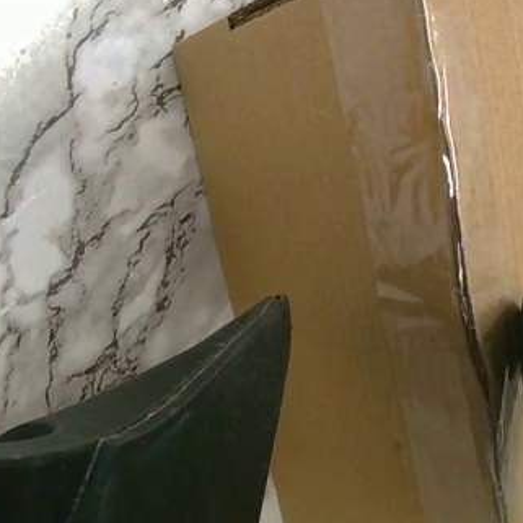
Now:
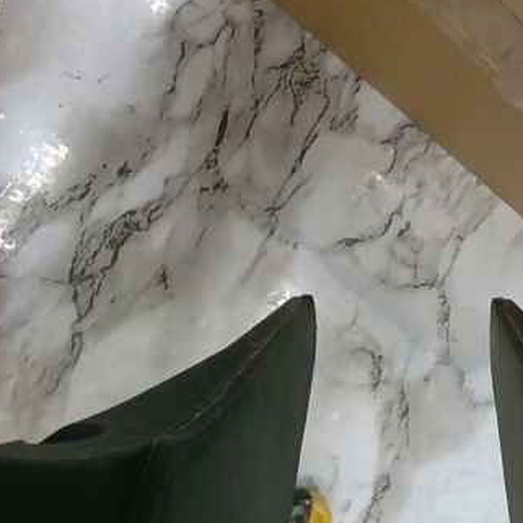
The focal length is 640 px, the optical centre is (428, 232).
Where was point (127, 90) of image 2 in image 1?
out of view
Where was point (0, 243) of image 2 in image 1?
out of view
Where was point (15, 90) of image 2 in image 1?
out of view
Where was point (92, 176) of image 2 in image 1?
out of view
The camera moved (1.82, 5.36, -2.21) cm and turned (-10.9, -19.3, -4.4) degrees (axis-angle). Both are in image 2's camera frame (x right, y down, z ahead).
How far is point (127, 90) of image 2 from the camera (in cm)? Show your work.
Same point in image 1: out of view, so can't triangulate
Depth by eye ≈ 19.4 cm
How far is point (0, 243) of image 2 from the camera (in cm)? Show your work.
Same point in image 1: out of view, so can't triangulate
Depth by eye ≈ 18.6 cm
